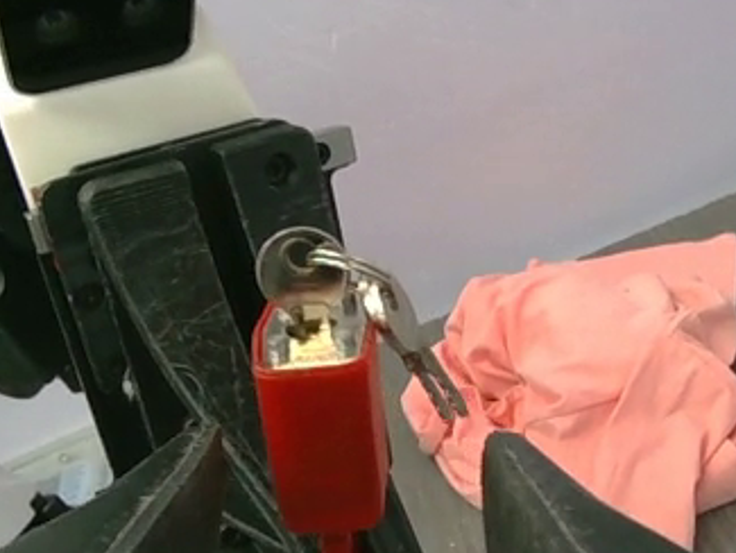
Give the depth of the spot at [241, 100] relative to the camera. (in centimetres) 22.0 cm
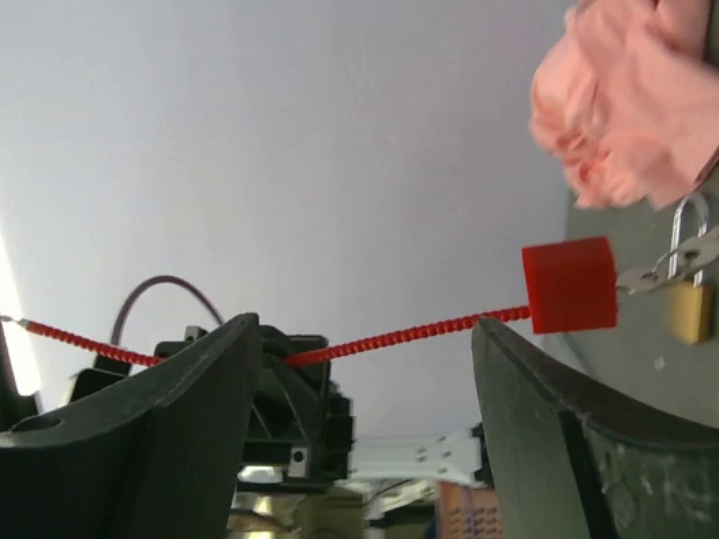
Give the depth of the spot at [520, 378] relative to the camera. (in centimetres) 10.0 cm
